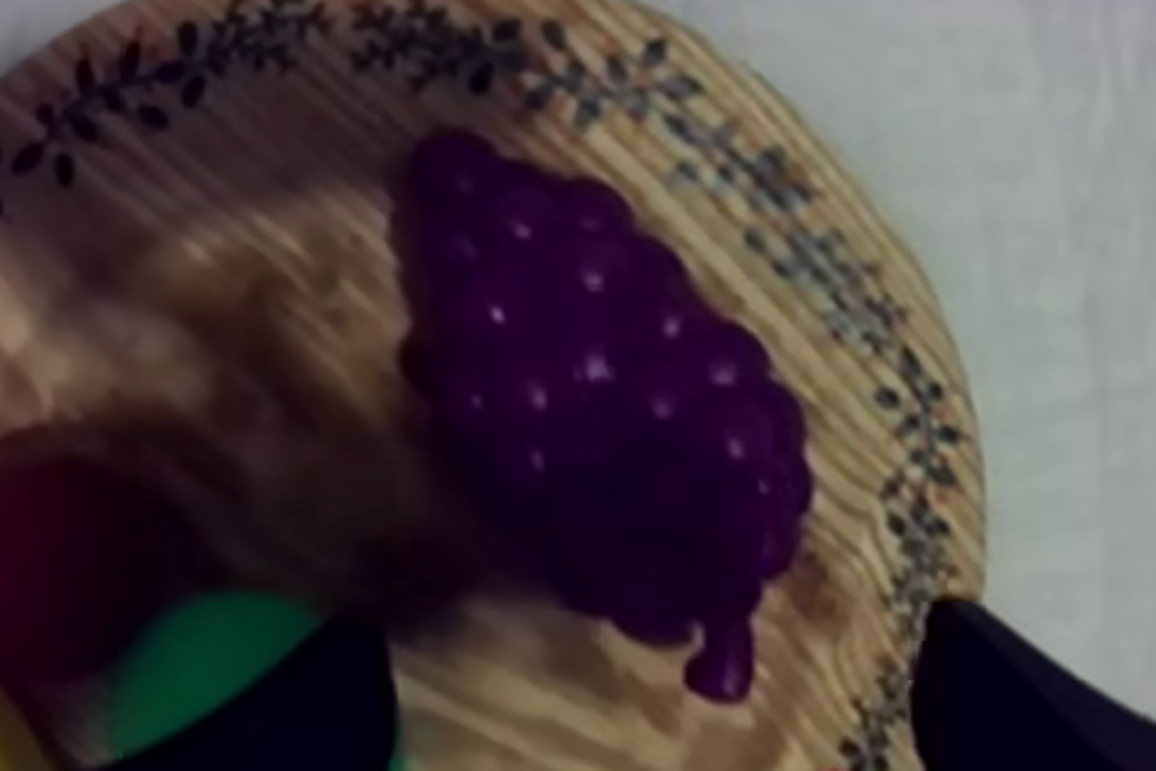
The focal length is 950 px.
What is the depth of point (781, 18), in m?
0.23
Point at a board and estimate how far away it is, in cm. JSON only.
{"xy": [128, 241], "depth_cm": 19.2}
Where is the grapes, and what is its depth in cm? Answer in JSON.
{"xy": [607, 416], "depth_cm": 18.3}
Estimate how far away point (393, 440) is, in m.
0.22
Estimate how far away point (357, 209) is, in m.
0.21
